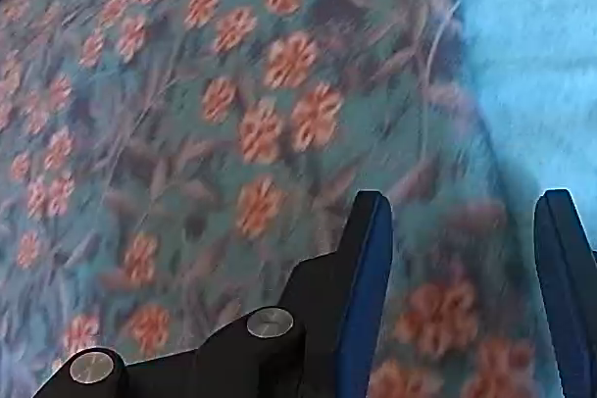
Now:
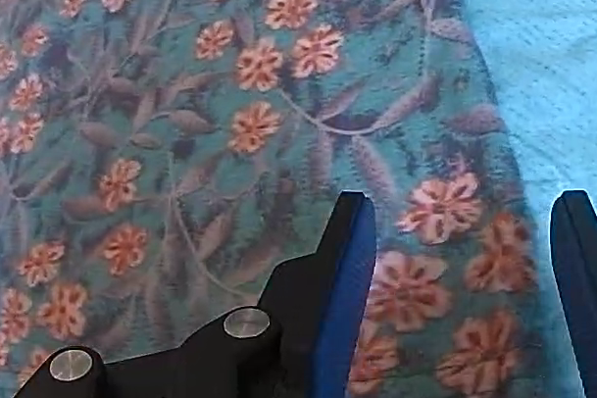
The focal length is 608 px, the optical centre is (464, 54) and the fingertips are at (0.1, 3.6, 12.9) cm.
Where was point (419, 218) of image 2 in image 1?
[415, 326]
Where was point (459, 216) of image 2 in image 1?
[455, 329]
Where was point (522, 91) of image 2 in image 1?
[532, 173]
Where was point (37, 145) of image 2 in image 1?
[70, 209]
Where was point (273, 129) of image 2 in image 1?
[275, 211]
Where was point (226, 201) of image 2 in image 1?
[235, 289]
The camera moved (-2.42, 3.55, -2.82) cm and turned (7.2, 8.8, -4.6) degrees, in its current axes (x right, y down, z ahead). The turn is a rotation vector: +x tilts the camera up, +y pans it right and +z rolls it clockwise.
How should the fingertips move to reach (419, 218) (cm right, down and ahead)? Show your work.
Match in image 1: (415, 326)
Lens distortion: too large to triangulate
Estimated depth: about 14.3 cm
Right of the camera = (x - centre x) * depth / focal length = (419 - 464) * 14.3 / 608 = -1.1 cm
Down from the camera = (y - centre y) * depth / focal length = (218 - 54) * 14.3 / 608 = 3.9 cm
Offset = (right, down, depth) - fingertips = (-1.1, 3.9, 14.3) - (0.1, 3.6, 12.9) = (-1.2, 0.3, 1.4) cm
Between the fingers? maybe
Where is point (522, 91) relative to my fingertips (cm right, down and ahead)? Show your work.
Match in image 1: (532, 173)
Lens distortion: small
Corrected for the turn = (532, 173) rotated by (-7.2, -8.8, 4.6) degrees = (426, 256)
Parallax in y = 256 - 91 = 165 px
Pixels from centre = 256 - 54 = 202 px
Depth = (focal length * move down - pixels from centre * move ahead) / parallax = (608 * 3.55 - 202 * (-2.82)) / 165 = (2158.4 - (-569.64)) / 165 = 2728.04 / 165 = 16.5 cm
Right of the camera = (x - centre x) * depth / focal length = (522 - 464) * 16.5 / 608 = 1.6 cm
Down from the camera = (y - centre y) * depth / focal length = (91 - 54) * 16.5 / 608 = 1.0 cm
Offset = (right, down, depth) - fingertips = (1.6, 1.0, 16.5) - (0.1, 3.6, 12.9) = (1.5, -2.6, 3.6) cm
Between the fingers? no
